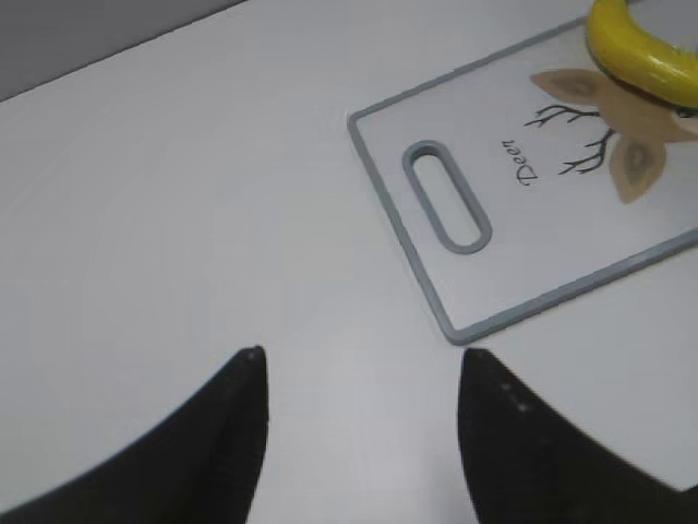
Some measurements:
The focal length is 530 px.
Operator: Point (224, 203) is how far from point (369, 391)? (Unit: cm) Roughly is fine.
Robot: 21 centimetres
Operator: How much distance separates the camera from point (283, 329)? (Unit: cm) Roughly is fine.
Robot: 41 centimetres
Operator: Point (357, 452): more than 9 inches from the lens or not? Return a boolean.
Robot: true
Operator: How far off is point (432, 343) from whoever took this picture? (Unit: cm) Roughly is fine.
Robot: 38 centimetres
